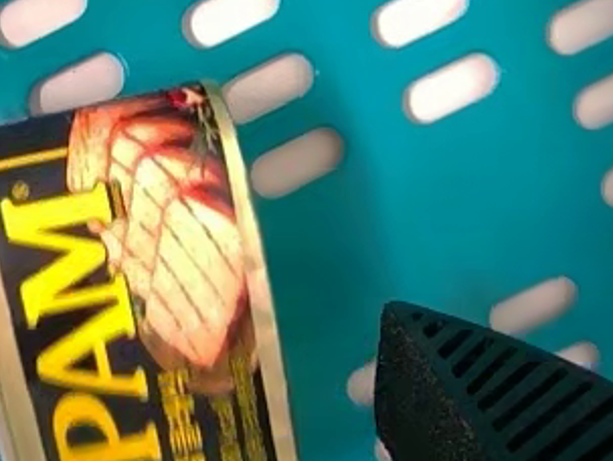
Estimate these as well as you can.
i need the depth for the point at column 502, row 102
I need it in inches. 7.6
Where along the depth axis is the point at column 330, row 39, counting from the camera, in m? 0.183
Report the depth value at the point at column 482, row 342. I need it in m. 0.118
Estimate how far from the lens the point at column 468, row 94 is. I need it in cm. 19.1
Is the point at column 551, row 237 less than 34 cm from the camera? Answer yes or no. yes
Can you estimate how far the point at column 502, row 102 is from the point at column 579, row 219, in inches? 1.3
